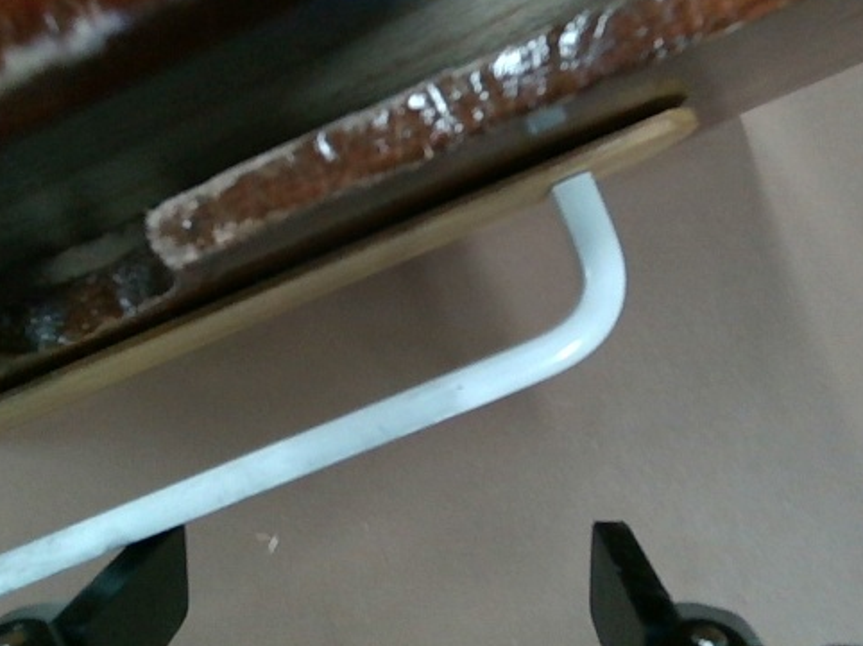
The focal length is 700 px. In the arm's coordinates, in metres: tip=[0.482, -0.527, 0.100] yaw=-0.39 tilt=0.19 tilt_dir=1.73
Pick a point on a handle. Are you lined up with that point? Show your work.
Handle: pixel (444, 396)
Where the gripper would land: (432, 473)
Gap right in the image ≈ 0.018 m
Gap up in the image ≈ 0.041 m
Image right, in the arm's axes = (cos(yaw), sin(yaw)) = (cos(-0.39), sin(-0.39)) = (0.925, -0.380)
Image up, in the arm's axes = (-sin(yaw), cos(yaw)) = (0.380, 0.925)
Move = gap right * image right + gap up * image up = 0.018 * (0.925, -0.380) + 0.041 * (0.380, 0.925) = (0.032, 0.031) m
Target = tip + move = (0.482, -0.527) + (0.032, 0.031) = (0.514, -0.496) m
Length of the move = sqrt(0.032^2 + 0.031^2) = 0.045 m
Lined up (within 0.02 m)? 0.045 >= 0.02, so no
